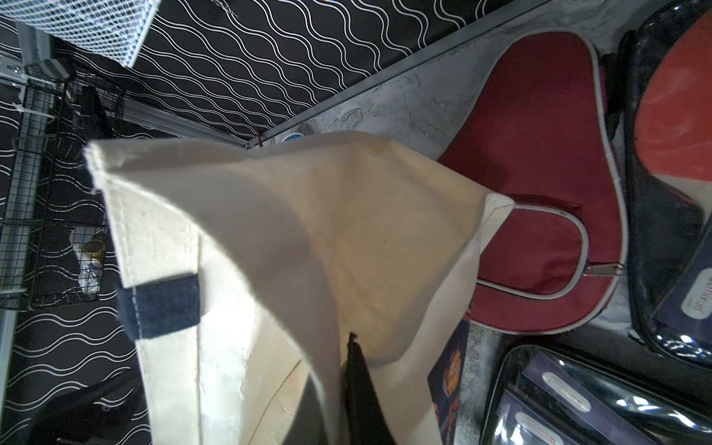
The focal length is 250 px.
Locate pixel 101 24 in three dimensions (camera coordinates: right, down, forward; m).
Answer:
(-0.217, -0.160, 0.219)

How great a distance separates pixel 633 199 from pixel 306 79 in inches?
19.32

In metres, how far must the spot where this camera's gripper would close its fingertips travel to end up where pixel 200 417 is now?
0.158

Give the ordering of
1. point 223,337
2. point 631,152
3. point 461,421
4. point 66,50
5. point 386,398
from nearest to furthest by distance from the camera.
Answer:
1. point 386,398
2. point 223,337
3. point 631,152
4. point 461,421
5. point 66,50

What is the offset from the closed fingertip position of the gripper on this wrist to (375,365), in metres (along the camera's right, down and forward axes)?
(0.013, 0.016, 0.026)

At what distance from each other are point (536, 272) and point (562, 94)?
0.538ft

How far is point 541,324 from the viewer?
0.781 ft

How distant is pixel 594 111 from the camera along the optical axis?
230 millimetres

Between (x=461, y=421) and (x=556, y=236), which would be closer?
(x=556, y=236)

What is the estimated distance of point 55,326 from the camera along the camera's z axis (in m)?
0.461

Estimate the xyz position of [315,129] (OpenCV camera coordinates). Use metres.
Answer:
(-0.067, -0.175, 0.520)

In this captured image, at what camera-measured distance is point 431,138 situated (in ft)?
1.158

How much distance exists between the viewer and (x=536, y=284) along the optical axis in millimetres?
233

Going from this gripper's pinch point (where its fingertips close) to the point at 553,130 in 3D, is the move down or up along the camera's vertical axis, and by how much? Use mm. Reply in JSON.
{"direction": "up", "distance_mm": 132}

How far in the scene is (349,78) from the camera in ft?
1.557

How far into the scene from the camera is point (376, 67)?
17.51 inches

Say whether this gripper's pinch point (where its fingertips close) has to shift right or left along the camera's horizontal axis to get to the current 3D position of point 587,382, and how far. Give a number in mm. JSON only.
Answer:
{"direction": "right", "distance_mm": 208}

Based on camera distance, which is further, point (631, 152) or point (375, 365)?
point (631, 152)

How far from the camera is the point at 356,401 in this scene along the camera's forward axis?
0.216ft

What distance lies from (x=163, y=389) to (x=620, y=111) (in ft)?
1.365

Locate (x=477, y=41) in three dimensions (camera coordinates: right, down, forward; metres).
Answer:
(0.170, -0.216, 0.325)

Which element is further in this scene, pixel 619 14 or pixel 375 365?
pixel 619 14

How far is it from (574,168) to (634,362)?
0.165 m

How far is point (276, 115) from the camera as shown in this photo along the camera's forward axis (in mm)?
609

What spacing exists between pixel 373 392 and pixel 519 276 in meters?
0.235

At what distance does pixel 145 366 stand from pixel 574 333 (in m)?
0.353

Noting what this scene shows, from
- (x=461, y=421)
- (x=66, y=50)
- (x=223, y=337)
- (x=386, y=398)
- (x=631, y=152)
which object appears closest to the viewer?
(x=386, y=398)
